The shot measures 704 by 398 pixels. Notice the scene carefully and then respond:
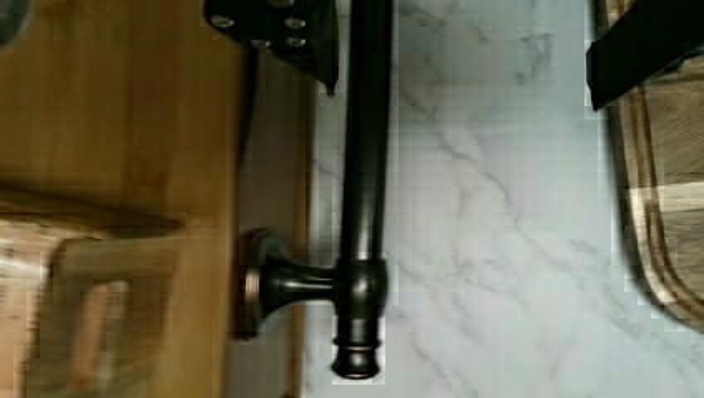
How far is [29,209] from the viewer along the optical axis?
169 millimetres

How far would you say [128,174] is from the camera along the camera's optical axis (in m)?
0.213

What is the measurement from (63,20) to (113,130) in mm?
54

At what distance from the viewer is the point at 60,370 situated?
15.7cm

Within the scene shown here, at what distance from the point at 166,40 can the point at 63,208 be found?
0.078 meters

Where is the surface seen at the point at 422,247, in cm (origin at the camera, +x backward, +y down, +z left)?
(-32.0, 3.4, -3.9)

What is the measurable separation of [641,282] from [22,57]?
33.6 cm

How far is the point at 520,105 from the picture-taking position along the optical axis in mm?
312

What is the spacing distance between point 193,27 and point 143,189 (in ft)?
0.229

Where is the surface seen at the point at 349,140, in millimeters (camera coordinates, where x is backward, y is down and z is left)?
(-247, -26, 5)

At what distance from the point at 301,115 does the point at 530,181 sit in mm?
144

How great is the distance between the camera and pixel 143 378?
0.200 metres

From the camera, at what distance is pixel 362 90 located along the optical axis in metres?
0.243

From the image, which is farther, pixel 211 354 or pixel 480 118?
pixel 480 118

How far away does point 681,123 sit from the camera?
0.934 ft

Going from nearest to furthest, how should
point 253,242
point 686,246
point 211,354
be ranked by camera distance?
point 211,354 < point 253,242 < point 686,246

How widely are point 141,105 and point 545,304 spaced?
245mm

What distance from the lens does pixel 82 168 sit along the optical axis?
8.52 inches

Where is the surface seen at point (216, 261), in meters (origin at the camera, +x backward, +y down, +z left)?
(-0.207, 0.027, 0.058)

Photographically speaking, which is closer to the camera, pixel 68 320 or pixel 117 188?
pixel 68 320

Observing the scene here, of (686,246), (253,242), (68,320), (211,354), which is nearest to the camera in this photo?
(68,320)

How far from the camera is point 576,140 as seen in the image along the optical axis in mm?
306
